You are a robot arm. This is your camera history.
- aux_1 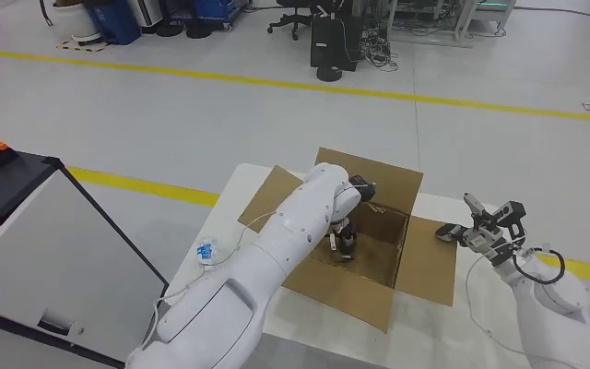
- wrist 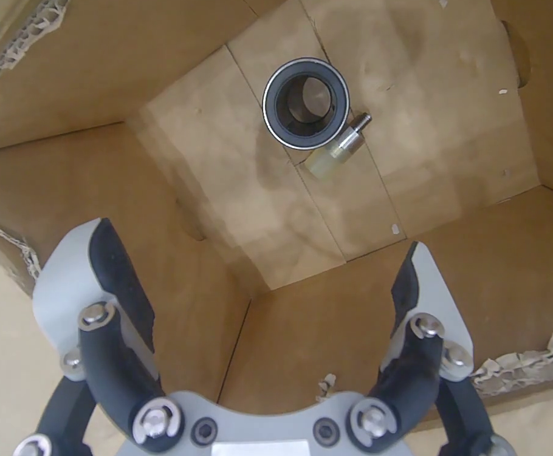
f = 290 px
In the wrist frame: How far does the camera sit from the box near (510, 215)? approx. 22.3 cm
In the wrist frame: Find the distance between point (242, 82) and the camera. approx. 23.0 cm
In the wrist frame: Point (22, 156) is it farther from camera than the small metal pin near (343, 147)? nope
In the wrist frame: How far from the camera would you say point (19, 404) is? approx. 15.5 cm
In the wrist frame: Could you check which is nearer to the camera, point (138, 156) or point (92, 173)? point (92, 173)
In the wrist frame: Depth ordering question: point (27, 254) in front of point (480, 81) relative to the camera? yep
